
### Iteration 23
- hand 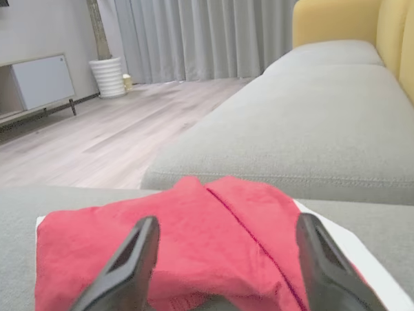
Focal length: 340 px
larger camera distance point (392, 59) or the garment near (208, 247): Point (392, 59)
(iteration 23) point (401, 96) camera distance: 0.9 meters

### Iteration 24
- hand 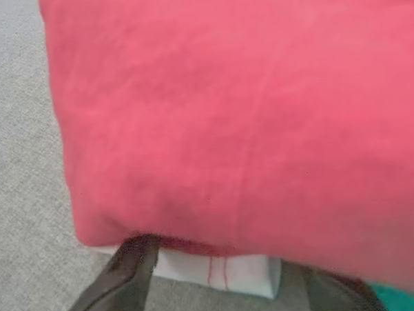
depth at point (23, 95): 0.2 meters
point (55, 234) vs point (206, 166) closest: Point (206, 166)
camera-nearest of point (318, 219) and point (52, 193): Point (318, 219)
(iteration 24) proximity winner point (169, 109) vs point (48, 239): Point (169, 109)
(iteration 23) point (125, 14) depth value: 4.1 meters
